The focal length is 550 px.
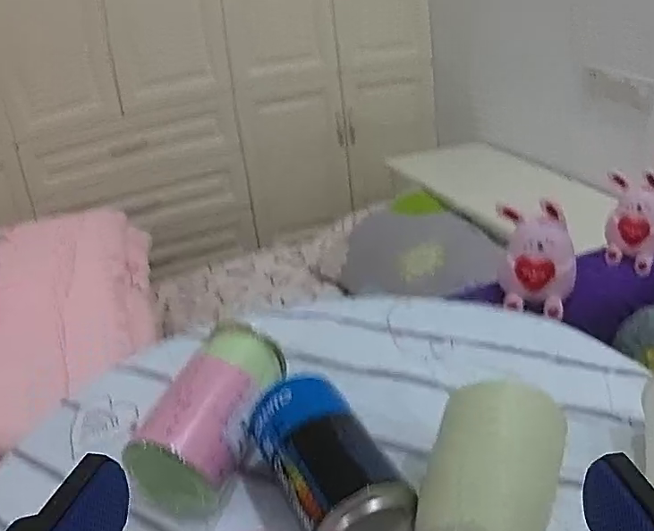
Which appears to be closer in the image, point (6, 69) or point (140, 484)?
point (140, 484)

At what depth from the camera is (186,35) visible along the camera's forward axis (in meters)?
1.722

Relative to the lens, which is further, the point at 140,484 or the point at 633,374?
the point at 633,374

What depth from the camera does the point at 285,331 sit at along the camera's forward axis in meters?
0.498

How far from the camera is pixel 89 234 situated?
1307 millimetres

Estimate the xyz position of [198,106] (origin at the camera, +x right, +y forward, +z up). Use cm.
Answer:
(-44.9, 183.2, 55.4)

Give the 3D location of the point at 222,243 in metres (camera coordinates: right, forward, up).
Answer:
(-0.391, 2.038, 0.084)

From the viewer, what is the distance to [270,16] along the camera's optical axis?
1.790 meters

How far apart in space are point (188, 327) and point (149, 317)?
0.712 feet

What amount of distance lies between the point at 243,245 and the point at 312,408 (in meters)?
1.787

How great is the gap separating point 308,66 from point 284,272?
0.833 m

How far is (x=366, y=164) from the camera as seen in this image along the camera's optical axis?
6.962 ft

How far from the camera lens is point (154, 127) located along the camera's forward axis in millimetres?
1806

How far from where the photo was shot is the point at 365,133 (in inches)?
81.59

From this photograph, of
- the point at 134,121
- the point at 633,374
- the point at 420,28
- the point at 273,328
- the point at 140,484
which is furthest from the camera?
the point at 420,28

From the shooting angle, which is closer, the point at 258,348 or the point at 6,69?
the point at 258,348

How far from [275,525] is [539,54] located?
154.9 centimetres

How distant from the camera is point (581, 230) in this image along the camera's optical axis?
1.190 m

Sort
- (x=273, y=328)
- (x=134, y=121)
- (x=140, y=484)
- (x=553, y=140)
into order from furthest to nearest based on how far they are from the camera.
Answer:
(x=134, y=121)
(x=553, y=140)
(x=273, y=328)
(x=140, y=484)

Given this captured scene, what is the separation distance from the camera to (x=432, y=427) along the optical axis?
36.9 centimetres

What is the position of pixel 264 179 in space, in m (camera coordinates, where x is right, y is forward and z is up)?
(-0.231, 2.009, 0.318)

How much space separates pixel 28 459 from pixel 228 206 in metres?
1.668

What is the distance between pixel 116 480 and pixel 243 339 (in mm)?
287
